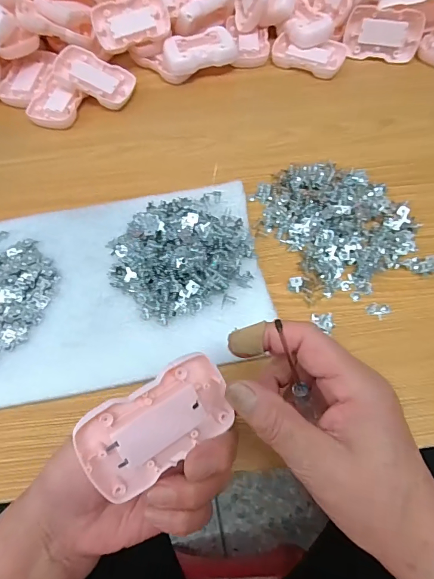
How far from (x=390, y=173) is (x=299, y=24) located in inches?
9.13

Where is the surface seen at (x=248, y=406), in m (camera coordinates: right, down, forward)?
(0.016, 0.061, 0.203)

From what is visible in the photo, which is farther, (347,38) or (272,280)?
(347,38)

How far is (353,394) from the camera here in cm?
19.6

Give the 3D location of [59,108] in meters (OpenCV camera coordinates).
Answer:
(-0.187, -0.214, 0.459)

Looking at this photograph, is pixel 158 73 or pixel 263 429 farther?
pixel 158 73

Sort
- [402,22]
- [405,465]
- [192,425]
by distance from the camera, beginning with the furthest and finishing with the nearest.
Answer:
[402,22]
[192,425]
[405,465]

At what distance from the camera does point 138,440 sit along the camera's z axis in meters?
0.216

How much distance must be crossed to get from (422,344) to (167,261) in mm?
231

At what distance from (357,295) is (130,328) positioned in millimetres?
205

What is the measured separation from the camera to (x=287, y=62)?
1.607ft

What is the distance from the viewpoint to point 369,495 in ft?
0.596

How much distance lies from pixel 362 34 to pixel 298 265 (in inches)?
13.18

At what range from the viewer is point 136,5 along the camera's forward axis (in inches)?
18.50

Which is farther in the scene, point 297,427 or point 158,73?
point 158,73

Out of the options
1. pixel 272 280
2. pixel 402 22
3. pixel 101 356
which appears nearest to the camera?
pixel 101 356

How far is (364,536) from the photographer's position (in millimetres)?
187

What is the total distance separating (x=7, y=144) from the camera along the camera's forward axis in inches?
17.50

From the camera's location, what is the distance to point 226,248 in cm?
35.0

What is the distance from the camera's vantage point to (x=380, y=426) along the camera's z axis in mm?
190

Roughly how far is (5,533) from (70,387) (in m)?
0.107

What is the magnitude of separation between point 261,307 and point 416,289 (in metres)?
0.144

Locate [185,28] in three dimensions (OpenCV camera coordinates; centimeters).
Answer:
(-4.0, -32.6, 48.4)
